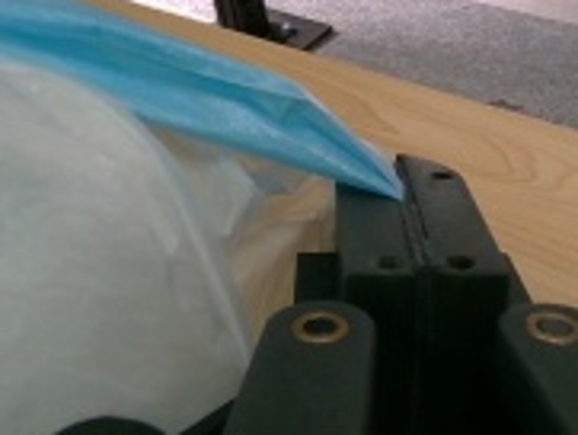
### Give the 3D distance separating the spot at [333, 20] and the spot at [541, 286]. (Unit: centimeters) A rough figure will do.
Roughly 153 centimeters

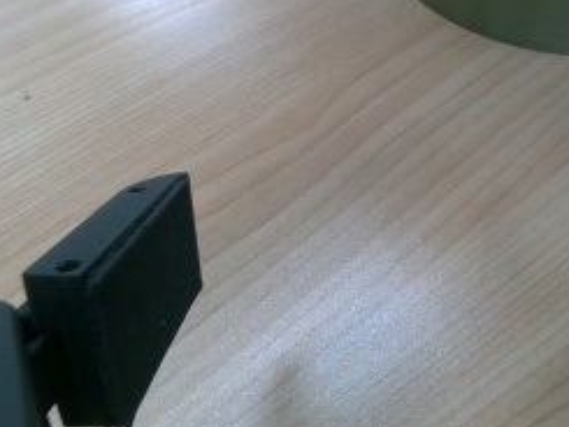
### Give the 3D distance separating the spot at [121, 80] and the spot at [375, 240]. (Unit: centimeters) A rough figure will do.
Roughly 12 centimeters

